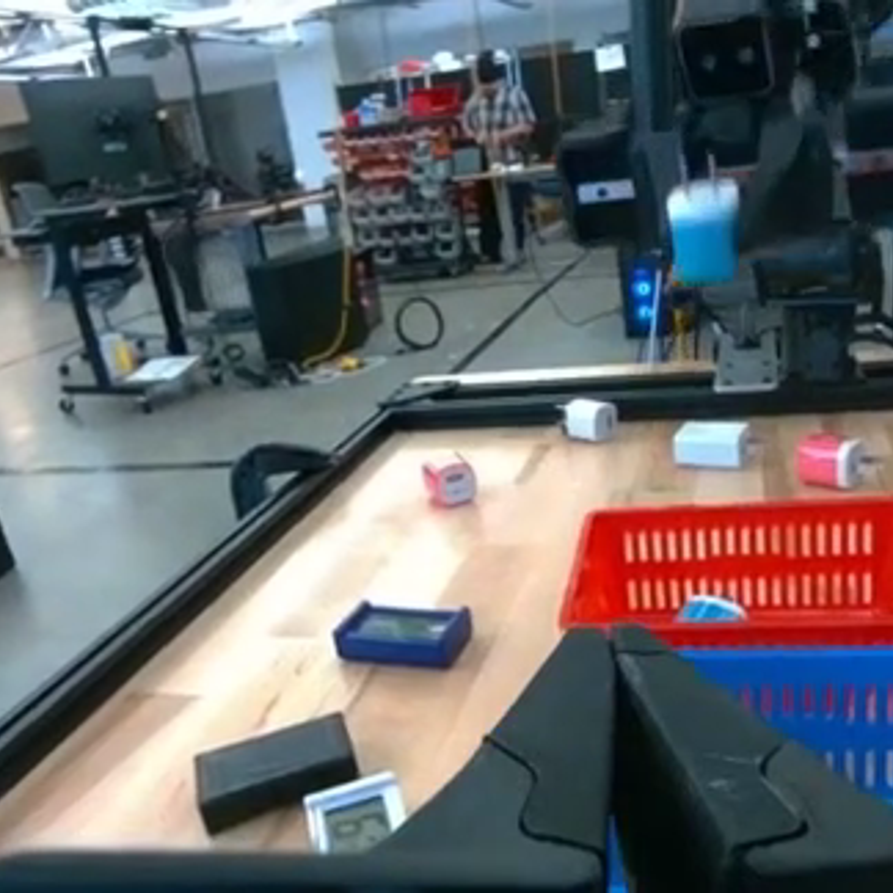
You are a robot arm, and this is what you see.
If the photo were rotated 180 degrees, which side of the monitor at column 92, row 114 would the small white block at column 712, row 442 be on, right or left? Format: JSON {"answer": "left"}
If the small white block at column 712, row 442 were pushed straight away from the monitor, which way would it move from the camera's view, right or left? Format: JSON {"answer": "right"}
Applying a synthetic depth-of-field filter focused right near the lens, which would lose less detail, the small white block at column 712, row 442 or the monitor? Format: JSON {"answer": "the small white block"}
